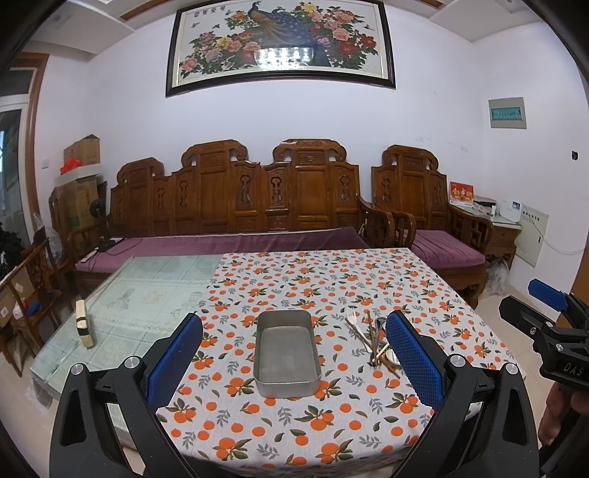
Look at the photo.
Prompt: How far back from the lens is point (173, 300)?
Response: 25.5 inches

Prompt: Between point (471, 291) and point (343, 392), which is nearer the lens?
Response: point (343, 392)

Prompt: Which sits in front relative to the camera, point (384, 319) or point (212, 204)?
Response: point (384, 319)

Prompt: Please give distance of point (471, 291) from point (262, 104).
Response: 77.3 inches

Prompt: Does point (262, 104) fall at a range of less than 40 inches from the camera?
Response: nope

